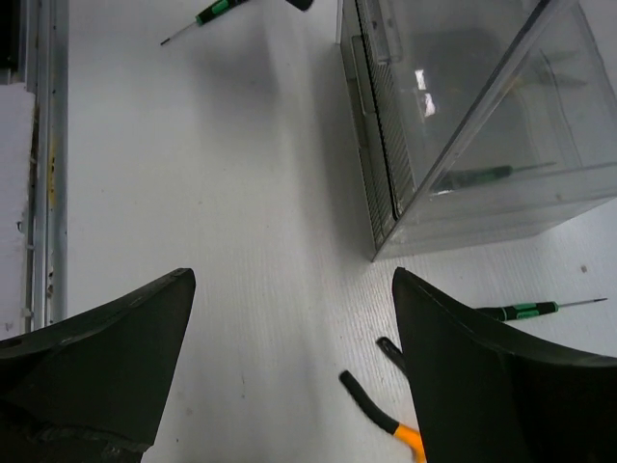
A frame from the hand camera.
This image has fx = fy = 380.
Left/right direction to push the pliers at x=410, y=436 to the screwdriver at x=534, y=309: right.
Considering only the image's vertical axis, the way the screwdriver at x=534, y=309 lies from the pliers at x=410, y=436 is up.
